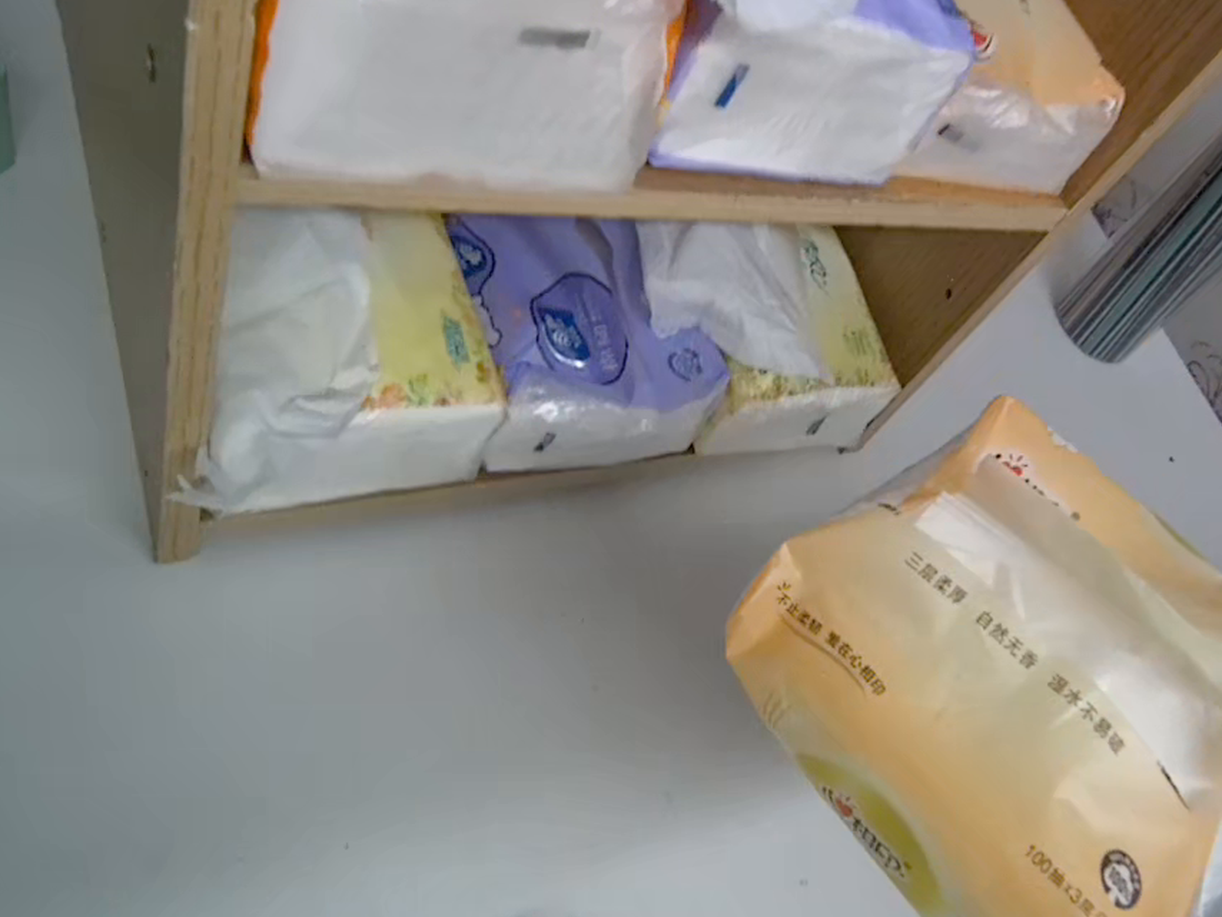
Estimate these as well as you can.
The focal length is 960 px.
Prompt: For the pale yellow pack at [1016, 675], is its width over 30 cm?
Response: no

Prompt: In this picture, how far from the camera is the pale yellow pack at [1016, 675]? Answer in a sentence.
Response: Measured from the camera, the pale yellow pack at [1016, 675] is 21.9 cm away.

